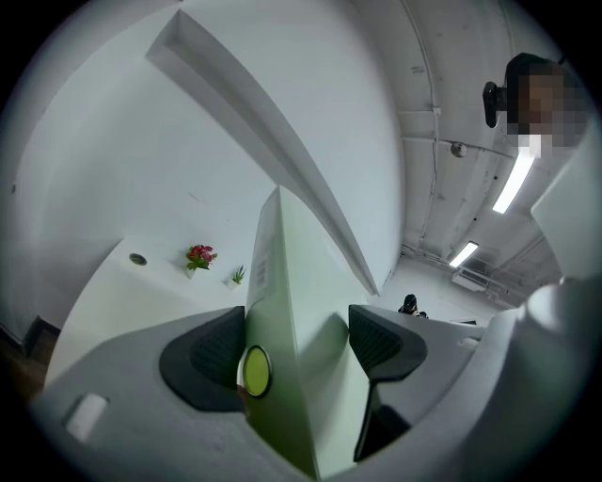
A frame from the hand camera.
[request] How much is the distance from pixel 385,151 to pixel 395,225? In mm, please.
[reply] ~1556 mm
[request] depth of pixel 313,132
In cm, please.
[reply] 56.1 cm, roughly.
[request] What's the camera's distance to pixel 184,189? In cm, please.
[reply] Maybe 44.4 cm.
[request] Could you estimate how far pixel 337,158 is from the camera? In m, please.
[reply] That's 0.722 m.
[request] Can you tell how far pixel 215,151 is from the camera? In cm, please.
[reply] I'd say 47.3 cm.
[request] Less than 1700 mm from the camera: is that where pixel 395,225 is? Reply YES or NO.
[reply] NO
